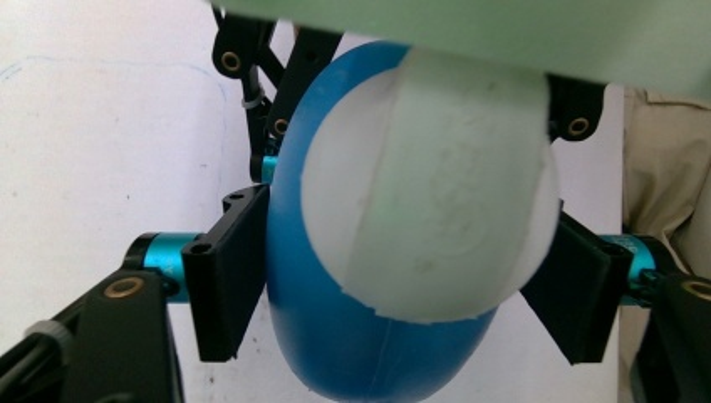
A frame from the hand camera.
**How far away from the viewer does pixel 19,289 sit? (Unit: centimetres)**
26 centimetres

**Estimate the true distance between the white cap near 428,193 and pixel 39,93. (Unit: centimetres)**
35 centimetres

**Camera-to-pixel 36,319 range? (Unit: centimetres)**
26 centimetres

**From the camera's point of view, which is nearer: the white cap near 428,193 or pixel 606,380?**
the white cap near 428,193

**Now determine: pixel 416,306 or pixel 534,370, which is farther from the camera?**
pixel 534,370

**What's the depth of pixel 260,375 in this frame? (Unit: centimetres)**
25 centimetres

